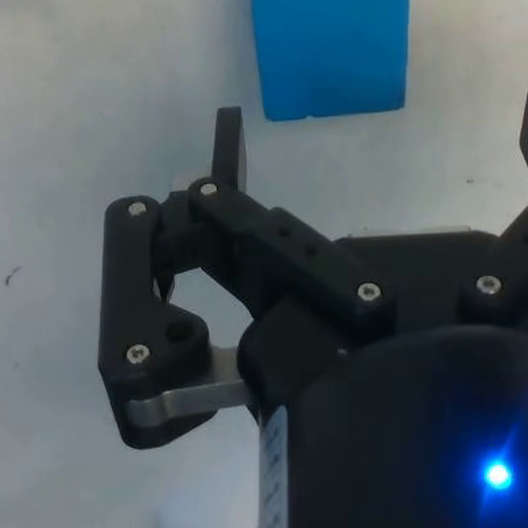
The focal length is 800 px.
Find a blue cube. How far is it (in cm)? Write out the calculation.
Pixel: (330, 16)
Edge pixels: (252, 25), (409, 11)
Size in the image = √((409 - 252)² + (25 - 11)²) = 158 px
Physical size ≈ 5.0 cm
Distance from the camera = focal length · physical size / size in the image = 800 · 5.0 / 158 = 25.3 cm
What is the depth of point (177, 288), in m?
0.403
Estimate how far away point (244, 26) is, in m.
0.308
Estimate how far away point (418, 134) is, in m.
0.346
